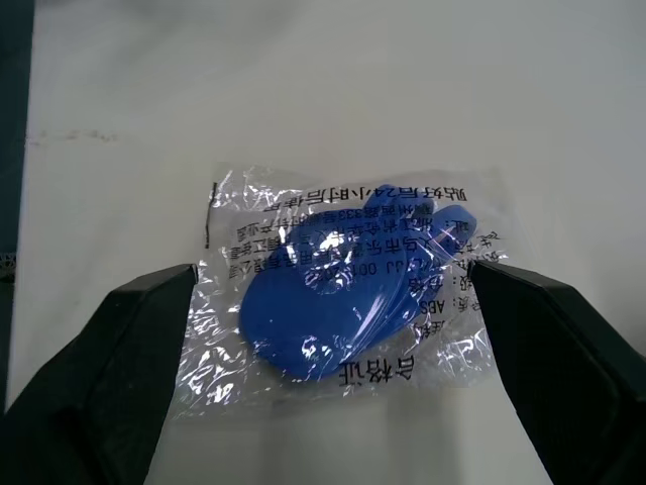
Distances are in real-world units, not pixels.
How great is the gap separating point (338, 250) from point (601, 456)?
0.074 metres

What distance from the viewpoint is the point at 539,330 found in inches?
2.84

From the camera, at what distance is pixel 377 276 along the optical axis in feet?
0.368

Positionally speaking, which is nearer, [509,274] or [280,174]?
[509,274]

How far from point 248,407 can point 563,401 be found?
75 mm

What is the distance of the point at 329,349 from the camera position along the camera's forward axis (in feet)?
0.342

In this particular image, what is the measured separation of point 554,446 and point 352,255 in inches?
2.55

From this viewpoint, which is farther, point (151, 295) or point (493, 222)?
point (493, 222)

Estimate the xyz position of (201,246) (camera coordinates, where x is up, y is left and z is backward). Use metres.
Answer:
(-0.001, 0.039, -0.133)

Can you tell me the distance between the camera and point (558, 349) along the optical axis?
67mm

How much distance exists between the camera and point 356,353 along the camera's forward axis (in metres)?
0.106

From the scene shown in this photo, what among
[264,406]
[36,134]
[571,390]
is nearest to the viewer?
[571,390]

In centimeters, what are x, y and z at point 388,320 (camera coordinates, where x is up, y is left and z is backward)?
(-2.1, -1.9, -10.9)

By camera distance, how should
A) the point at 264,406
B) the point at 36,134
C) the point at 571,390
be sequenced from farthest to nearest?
the point at 36,134, the point at 264,406, the point at 571,390

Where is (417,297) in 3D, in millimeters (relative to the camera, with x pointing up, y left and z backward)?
(-16, -28, -112)

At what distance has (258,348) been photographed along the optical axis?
0.106 meters

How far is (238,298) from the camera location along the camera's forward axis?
117 millimetres

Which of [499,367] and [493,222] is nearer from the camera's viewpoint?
[499,367]

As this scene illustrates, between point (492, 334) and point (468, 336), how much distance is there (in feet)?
0.070

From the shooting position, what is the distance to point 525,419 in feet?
0.255

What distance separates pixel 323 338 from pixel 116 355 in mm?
56

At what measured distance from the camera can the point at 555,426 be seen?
0.223ft

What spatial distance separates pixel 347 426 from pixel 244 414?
29 mm
